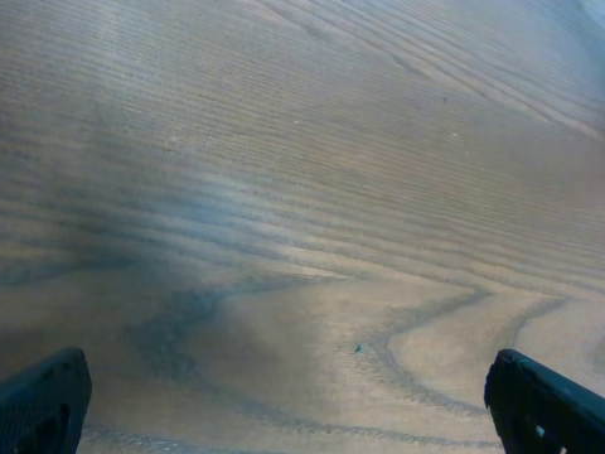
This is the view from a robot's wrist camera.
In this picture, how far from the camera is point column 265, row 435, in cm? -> The depth is 17.1 centimetres.
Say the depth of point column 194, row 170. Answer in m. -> Maybe 0.202 metres.
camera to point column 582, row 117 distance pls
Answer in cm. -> That's 45.5 centimetres.
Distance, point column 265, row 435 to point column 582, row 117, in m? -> Straight line: 0.476 metres.
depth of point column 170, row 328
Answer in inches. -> Roughly 6.6 inches from the viewpoint.
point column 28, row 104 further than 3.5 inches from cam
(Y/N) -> Y
